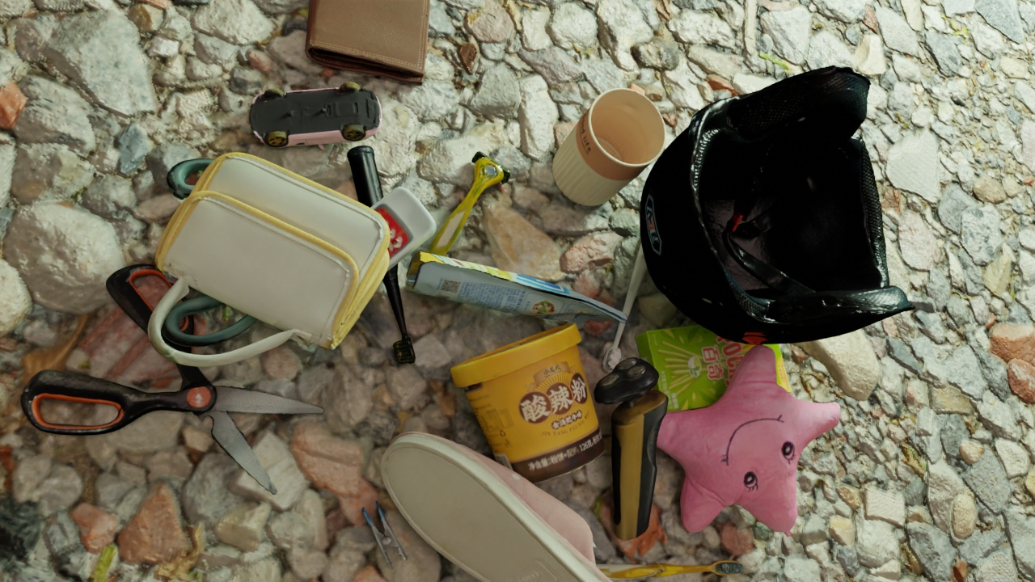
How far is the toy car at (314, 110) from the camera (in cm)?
70.6
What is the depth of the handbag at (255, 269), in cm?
59.6
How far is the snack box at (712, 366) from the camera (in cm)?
76.9
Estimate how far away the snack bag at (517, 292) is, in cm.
67.5
